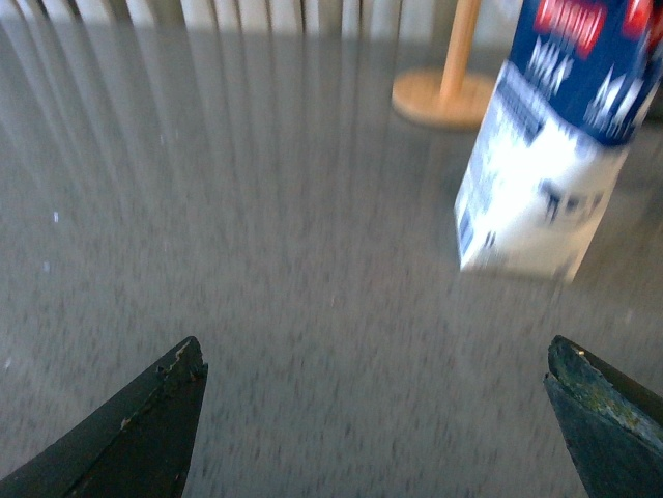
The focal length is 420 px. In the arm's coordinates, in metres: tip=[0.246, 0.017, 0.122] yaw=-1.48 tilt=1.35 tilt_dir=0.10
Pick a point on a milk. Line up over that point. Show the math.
Milk: at (559, 145)
Where the gripper would land: (345, 493)
Offset right in the picture ≈ 0.098 m
Offset up in the picture ≈ 0.120 m
Picture right, in the arm's axes = (cos(yaw), sin(yaw)) = (cos(-1.48), sin(-1.48)) = (0.091, -0.996)
Picture up, in the arm's axes = (-sin(yaw), cos(yaw)) = (0.996, 0.091)
Move = offset right · picture right + offset up · picture up = 0.098 · (0.091, -0.996) + 0.120 · (0.996, 0.091) = (0.128, -0.087) m
New position = tip + move = (0.246, 0.017) + (0.128, -0.087) = (0.374, -0.070) m
Distance to move = √(0.128² + (-0.087)²) = 0.155 m
Lined up already (within 0.02 m)? 0.155 ≥ 0.02, so no
